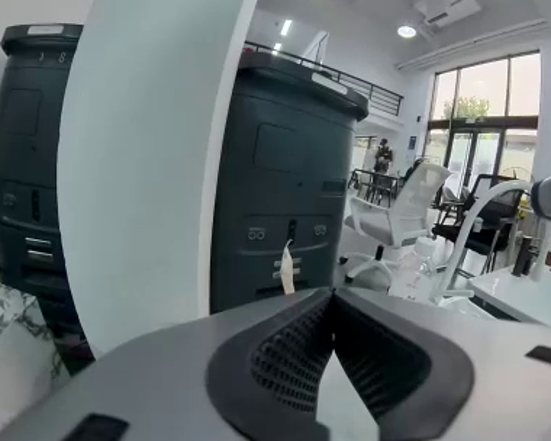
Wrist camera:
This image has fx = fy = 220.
**What's the 3D distance point x=171, y=10 to point x=273, y=266 in centimeters? Round it. Return JSON.**
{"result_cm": 65}

**What's the 3D distance point x=374, y=280 to point x=311, y=113 in centimeters? Round it. Return JSON.**
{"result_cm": 136}

**What's the 3D distance point x=363, y=84 to point x=505, y=264 in centimeters? Round it. Return JSON.**
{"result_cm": 572}

**What's the distance to point x=363, y=84 from the camera position in centimeters? Round it. Return JSON.**
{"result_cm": 497}

